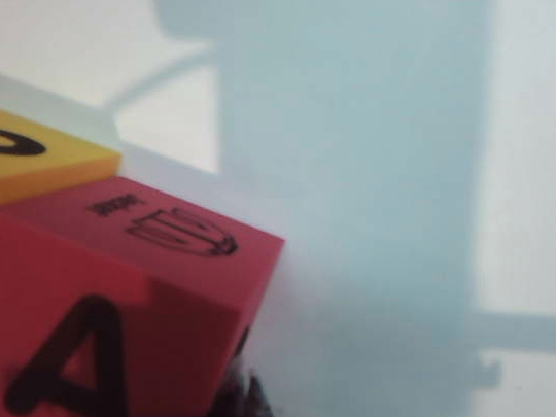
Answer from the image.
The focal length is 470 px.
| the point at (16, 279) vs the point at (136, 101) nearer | The point at (16, 279) |
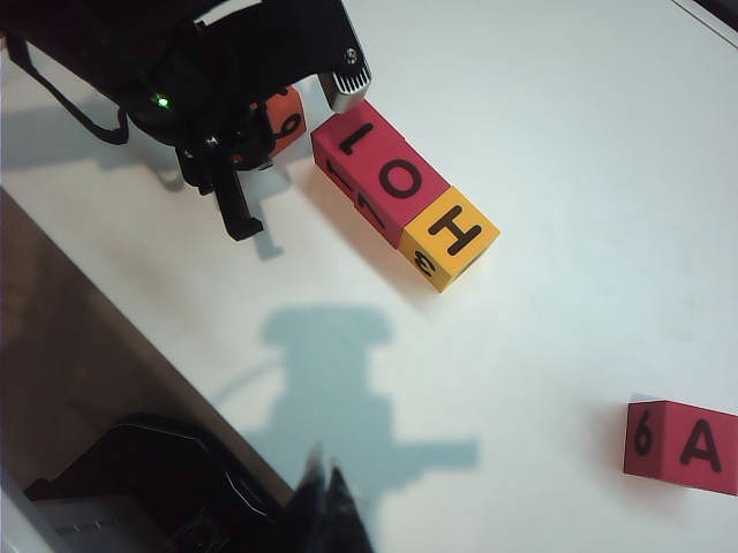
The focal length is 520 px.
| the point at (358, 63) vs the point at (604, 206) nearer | The point at (358, 63) |
